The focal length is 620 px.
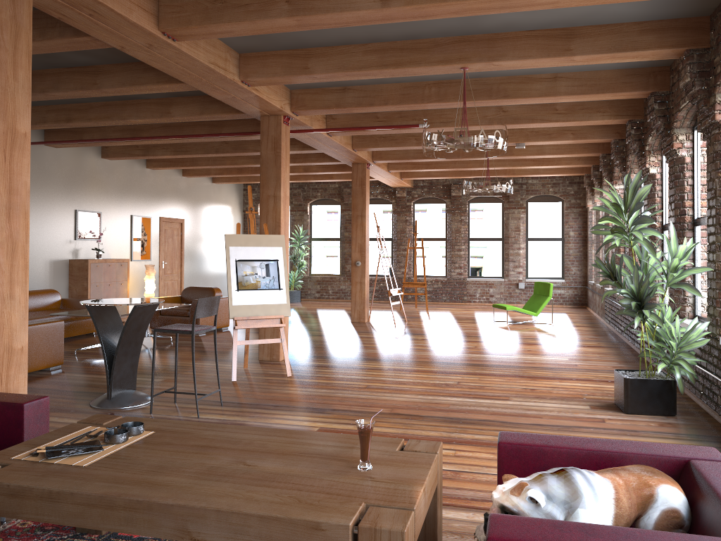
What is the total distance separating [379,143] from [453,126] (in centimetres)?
502

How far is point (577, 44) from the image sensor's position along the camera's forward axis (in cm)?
555

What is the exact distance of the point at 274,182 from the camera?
7822mm

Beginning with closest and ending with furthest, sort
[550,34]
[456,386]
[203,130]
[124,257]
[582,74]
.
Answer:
[550,34] → [456,386] → [582,74] → [203,130] → [124,257]

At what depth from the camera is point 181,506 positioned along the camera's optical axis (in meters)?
2.04

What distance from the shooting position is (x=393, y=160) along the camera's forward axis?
12.0m

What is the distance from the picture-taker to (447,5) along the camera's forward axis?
442 centimetres

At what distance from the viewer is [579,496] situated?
2.06 metres

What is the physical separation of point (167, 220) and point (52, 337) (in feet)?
23.7

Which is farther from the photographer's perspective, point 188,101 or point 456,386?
point 188,101

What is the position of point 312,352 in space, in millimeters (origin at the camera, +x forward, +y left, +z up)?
(8475, 655, -1506)

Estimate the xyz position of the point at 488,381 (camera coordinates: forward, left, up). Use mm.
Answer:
(6648, -1370, -1489)

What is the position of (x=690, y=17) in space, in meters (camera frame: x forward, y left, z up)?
(5.32, -2.81, 1.91)

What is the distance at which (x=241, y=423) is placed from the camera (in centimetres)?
500

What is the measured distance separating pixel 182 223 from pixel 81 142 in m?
5.29

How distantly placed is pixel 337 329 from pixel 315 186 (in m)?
7.13

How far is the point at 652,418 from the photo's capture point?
5184 millimetres

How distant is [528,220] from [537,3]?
12.2 metres

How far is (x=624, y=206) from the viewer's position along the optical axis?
17.4ft

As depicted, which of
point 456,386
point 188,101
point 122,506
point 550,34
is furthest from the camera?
point 188,101

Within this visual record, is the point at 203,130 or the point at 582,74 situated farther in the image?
the point at 203,130

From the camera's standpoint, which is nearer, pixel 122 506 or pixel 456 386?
pixel 122 506

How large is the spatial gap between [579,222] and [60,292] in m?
11.8
